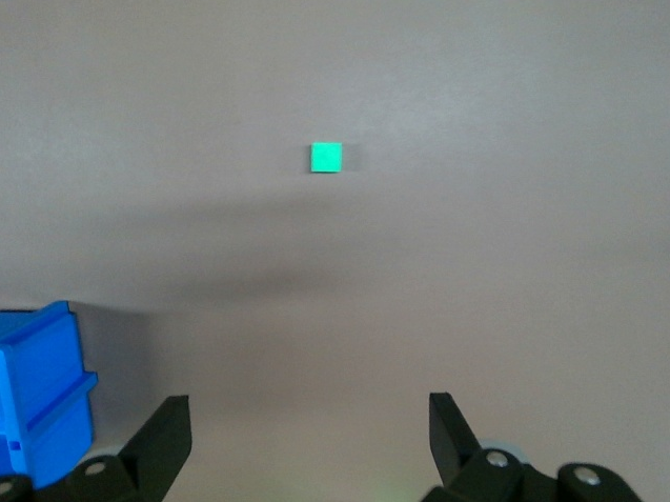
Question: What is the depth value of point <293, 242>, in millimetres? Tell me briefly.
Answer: Seen from the camera, point <293, 242> lies at a depth of 563 millimetres.

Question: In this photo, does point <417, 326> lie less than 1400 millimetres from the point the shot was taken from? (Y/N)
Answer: Y

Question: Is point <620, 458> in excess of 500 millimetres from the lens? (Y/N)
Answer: Y

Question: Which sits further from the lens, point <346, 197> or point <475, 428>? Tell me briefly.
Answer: Comparing how far point <475, 428> and point <346, 197> are from the camera, the farther is point <475, 428>.

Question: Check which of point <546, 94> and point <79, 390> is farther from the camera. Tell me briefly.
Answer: Of point <546, 94> and point <79, 390>, the one farther from the camera is point <79, 390>.

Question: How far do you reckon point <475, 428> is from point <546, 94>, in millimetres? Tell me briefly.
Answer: The direct distance between point <475, 428> and point <546, 94> works out to 491 millimetres.

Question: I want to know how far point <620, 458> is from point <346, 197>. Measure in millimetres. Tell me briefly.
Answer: The 3D distance between point <620, 458> and point <346, 197> comes to 597 millimetres.

